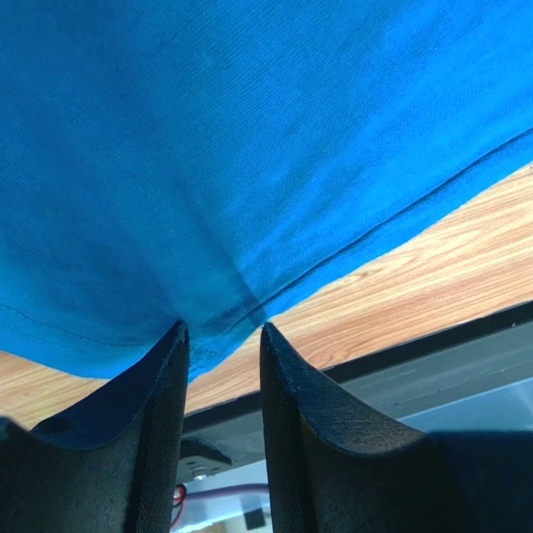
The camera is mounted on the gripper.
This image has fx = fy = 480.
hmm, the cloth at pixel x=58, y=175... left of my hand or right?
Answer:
left
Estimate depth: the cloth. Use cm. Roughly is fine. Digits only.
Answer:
9
